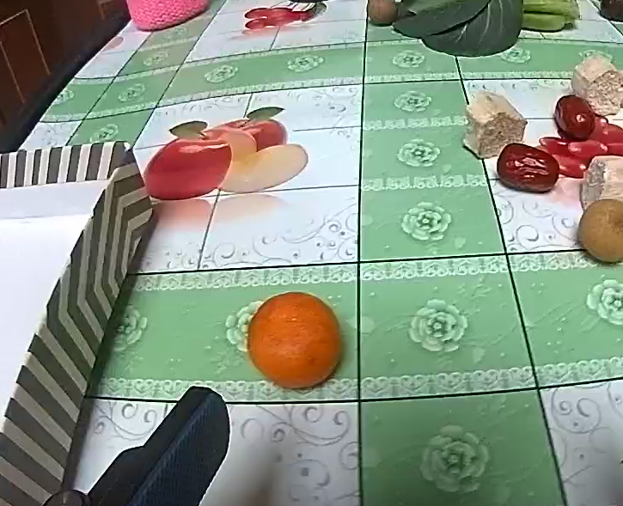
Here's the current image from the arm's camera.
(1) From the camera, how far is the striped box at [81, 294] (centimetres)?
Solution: 17.3 cm
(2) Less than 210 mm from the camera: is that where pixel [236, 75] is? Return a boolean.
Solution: false
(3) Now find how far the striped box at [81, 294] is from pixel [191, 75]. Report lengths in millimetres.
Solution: 225 mm
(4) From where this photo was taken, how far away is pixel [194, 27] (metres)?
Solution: 0.423 m
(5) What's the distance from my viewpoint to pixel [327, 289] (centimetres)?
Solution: 20.2 cm
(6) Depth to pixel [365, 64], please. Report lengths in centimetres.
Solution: 32.1 cm
